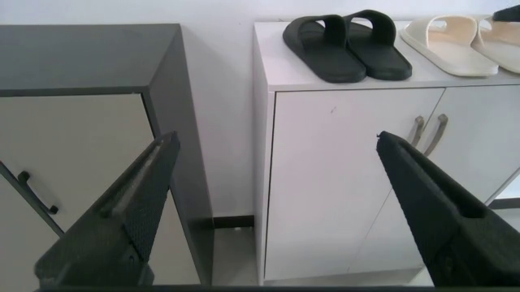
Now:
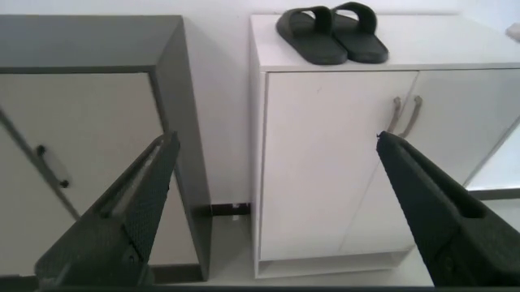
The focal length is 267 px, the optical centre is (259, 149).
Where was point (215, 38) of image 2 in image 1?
[216, 47]
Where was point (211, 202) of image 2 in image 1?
[213, 215]
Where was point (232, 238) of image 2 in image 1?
[235, 251]
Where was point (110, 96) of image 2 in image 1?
[99, 120]
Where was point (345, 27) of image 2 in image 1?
[359, 36]
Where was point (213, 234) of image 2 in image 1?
[215, 248]
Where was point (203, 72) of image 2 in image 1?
[203, 83]
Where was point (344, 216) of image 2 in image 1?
[356, 235]
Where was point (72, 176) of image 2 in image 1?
[61, 201]
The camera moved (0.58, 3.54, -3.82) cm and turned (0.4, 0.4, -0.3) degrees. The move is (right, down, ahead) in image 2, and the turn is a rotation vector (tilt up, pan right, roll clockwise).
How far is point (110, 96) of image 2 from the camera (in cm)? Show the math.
Match in image 1: (99, 120)
Lens distortion: small
With the camera's turn undone = (99, 120) rotated by (-0.4, -0.4, 0.3) degrees = (97, 121)
Parallax in y = 121 - 96 = 25 px
Pixels from centre = 121 - 149 = -28 px
Depth = (focal length * move down - pixels from centre * move ahead) / parallax = (267 * 3.54 - (-28) * (-3.82)) / 25 = (945.18 - 106.96) / 25 = 838.22 / 25 = 33.5 cm
